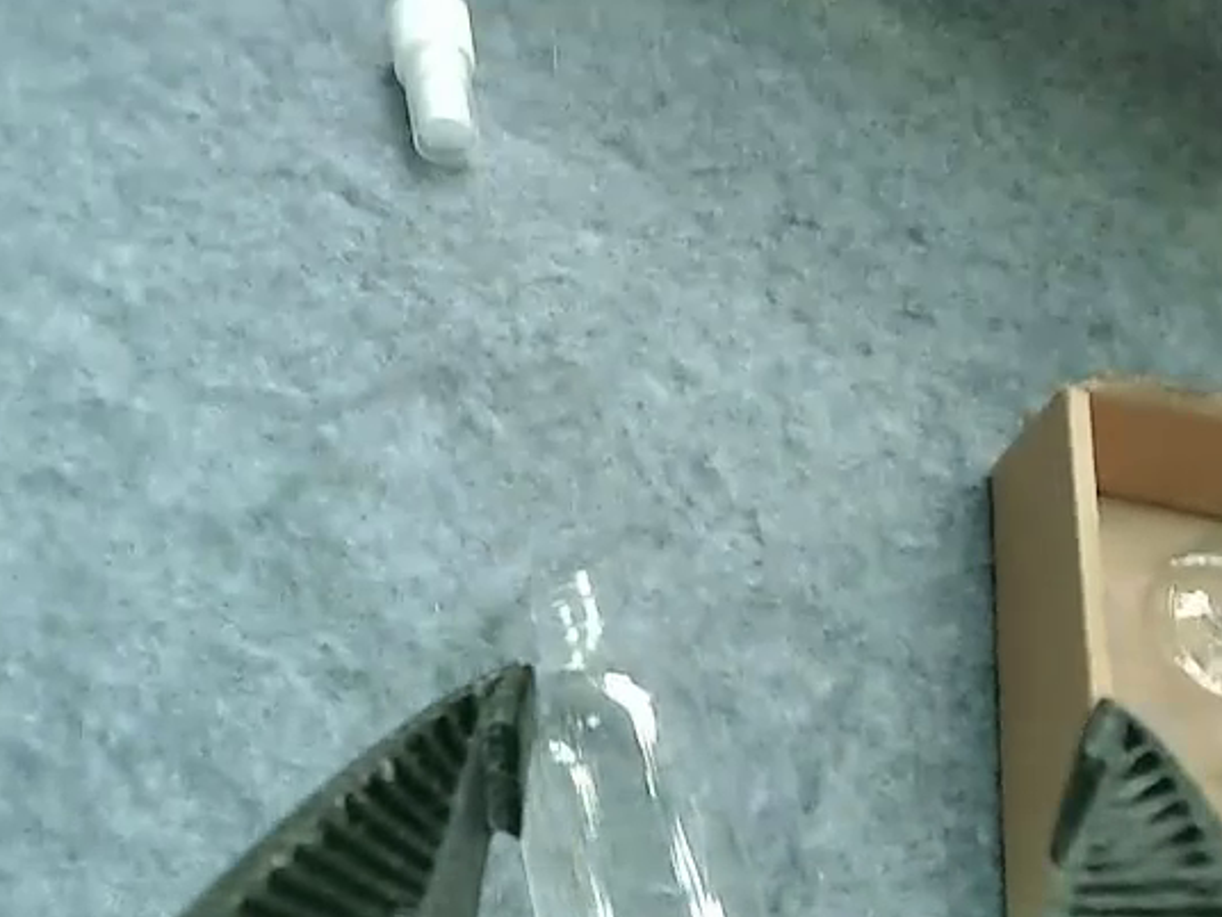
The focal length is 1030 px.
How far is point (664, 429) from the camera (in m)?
0.26
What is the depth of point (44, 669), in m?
0.21
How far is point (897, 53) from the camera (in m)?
0.33
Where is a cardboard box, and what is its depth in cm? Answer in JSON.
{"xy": [1129, 466], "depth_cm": 25.7}
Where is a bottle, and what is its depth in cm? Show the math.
Position in the image: (641, 883)
Endpoints: (523, 842), (704, 805)
Apparent size = sqrt((704 - 523)**2 + (842 - 805)**2) = 185 px
Physical size ~ 3.9 cm
Distance from the camera = focal length * physical size / apparent size = 1030 * 3.9 / 185 = 21.7 cm
